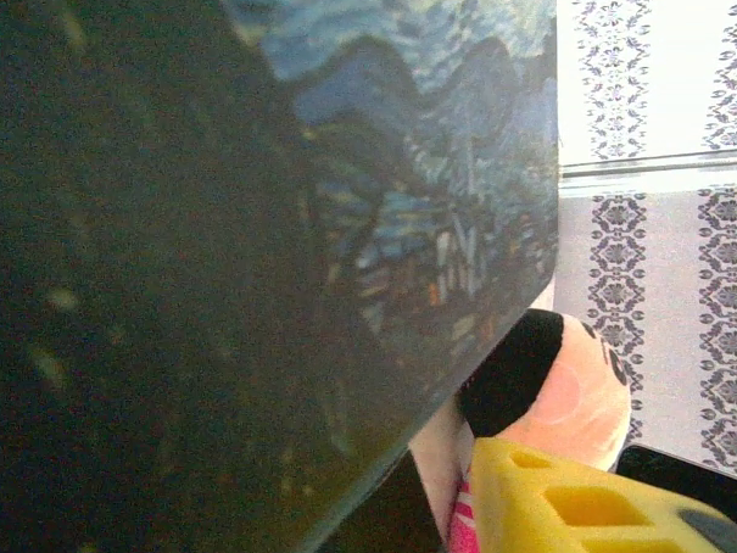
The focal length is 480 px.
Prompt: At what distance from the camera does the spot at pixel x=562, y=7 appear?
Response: approximately 47.8 centimetres

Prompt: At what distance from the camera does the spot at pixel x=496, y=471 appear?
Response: approximately 7.8 centimetres

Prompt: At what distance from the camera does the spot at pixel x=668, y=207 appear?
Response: approximately 67.3 centimetres

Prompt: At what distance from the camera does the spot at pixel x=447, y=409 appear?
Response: approximately 27.8 centimetres

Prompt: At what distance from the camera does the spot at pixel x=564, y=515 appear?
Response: approximately 7.2 centimetres

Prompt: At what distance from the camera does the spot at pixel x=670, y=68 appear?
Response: approximately 52.9 centimetres

